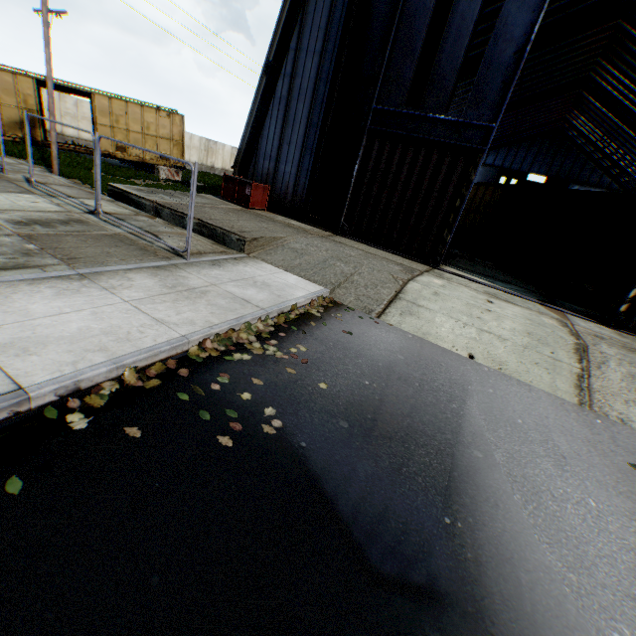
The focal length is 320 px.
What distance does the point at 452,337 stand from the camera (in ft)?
24.9

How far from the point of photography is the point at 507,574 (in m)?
2.83

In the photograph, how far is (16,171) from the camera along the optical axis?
1209 centimetres

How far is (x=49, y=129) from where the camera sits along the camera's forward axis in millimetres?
24562

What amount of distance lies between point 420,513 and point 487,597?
76 centimetres

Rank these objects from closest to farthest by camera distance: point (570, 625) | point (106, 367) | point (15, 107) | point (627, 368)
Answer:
point (570, 625)
point (106, 367)
point (627, 368)
point (15, 107)

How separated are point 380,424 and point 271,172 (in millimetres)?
14485

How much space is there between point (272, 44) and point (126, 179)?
10.8m

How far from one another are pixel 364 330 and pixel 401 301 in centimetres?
212

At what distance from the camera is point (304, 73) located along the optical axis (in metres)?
13.6

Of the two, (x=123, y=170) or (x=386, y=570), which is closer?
(x=386, y=570)

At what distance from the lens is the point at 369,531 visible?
2.88 metres

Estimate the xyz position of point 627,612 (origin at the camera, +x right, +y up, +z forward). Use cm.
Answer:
(272, -259, 279)

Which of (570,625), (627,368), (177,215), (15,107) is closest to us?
(570,625)

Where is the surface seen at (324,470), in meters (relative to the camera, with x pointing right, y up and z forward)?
(0.07, -1.61, 3.36)

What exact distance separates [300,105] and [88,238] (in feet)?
36.3

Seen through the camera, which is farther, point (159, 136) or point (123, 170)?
point (159, 136)

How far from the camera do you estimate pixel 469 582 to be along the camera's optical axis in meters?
2.69

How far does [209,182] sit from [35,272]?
2431cm

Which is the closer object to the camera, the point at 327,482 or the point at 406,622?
the point at 406,622

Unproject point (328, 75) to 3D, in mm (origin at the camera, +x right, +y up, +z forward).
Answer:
(432, 10064, 13172)

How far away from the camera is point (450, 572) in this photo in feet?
8.93

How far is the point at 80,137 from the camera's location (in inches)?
1041
